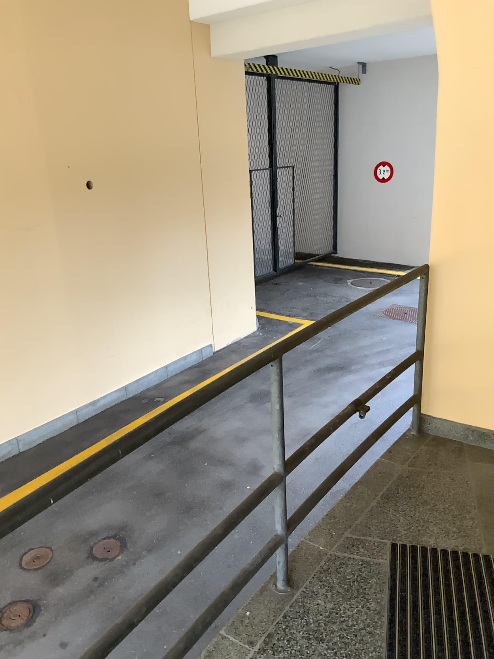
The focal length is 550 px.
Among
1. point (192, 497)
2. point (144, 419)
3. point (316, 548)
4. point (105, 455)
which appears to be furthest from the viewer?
point (192, 497)

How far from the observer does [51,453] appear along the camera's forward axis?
480 centimetres

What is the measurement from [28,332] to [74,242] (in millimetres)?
903

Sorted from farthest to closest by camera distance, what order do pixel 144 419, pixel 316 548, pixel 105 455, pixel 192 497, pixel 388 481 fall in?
pixel 192 497, pixel 388 481, pixel 316 548, pixel 144 419, pixel 105 455

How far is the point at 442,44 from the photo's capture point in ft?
8.07

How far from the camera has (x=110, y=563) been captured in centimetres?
341

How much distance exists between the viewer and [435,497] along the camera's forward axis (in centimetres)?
246

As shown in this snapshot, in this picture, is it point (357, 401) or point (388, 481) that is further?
point (388, 481)

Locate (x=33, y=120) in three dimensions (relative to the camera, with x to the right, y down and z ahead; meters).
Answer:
(-1.73, -1.63, 4.45)

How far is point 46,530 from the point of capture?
3768mm

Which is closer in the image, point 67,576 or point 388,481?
point 388,481

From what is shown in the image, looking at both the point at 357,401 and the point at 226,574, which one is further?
the point at 226,574

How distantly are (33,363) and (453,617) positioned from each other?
12.9 feet

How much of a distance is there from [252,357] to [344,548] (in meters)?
1.01

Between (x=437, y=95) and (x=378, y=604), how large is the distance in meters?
2.18

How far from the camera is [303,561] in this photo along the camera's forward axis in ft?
6.90

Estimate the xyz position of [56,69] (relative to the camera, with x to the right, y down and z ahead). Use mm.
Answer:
(-1562, -2085, 4516)

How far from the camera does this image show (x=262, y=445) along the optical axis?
468 cm

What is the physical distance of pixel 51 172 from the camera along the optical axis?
15.2 ft

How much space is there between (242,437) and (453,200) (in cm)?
289

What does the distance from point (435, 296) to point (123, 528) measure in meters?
2.55

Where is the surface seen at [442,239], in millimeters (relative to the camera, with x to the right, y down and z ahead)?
(974, -410, 2711)

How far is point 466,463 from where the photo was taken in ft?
8.84
